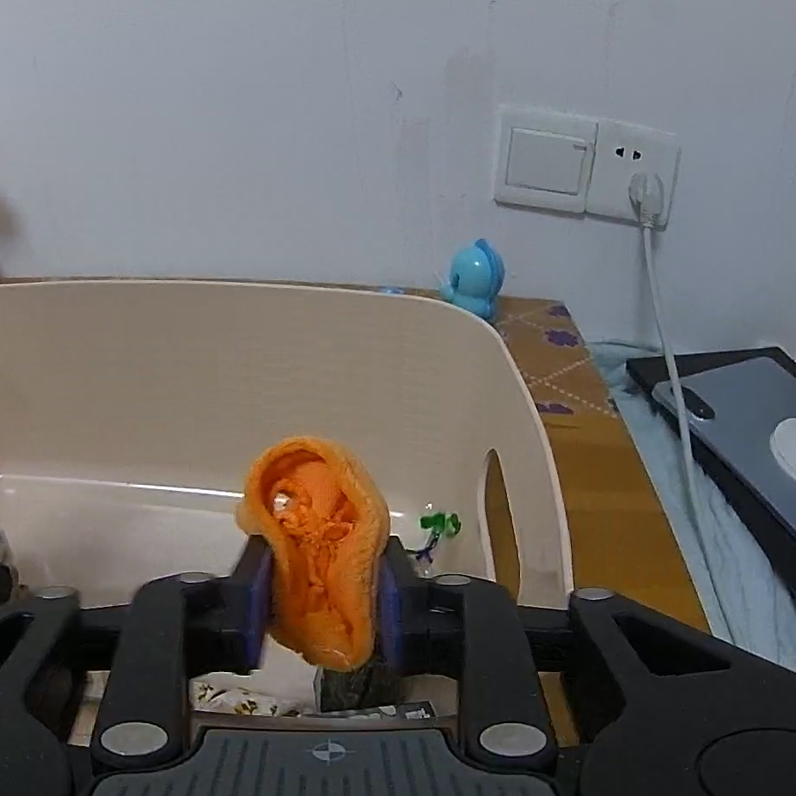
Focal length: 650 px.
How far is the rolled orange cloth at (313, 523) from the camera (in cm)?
14.3
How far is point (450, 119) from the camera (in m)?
0.51
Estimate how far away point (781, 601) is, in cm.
35.5
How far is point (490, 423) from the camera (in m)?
0.24
